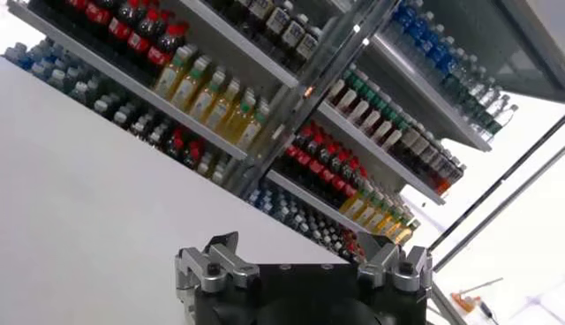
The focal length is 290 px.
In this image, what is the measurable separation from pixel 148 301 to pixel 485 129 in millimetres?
1619

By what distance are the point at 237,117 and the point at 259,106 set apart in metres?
0.10

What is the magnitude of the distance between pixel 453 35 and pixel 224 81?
1.09 metres

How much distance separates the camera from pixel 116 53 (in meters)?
1.01

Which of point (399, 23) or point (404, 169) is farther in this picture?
point (404, 169)

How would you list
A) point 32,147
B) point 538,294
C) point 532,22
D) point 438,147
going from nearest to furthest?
point 32,147, point 532,22, point 438,147, point 538,294

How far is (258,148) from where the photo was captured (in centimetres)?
115.2

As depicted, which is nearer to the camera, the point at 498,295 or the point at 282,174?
the point at 282,174

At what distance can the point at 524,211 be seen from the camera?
2.33 meters

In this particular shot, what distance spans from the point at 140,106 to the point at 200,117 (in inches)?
12.93

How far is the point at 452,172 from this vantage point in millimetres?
1433

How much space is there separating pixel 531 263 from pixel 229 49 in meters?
2.80

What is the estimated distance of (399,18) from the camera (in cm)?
117.0

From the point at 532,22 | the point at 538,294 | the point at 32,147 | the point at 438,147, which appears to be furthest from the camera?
the point at 538,294

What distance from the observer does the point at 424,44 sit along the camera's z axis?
1.21 meters

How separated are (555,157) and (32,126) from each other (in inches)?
118.33

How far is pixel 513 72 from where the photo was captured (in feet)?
4.57

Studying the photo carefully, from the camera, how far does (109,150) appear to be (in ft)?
1.64

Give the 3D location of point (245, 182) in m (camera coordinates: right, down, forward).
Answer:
(-0.147, 0.060, 1.164)

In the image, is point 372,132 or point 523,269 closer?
point 372,132

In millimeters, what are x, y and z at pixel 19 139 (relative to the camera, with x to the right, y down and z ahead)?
(-358, -37, 394)

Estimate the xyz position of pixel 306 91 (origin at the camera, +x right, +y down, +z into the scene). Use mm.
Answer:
(86, -271, 1043)

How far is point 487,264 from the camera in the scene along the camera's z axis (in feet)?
8.09
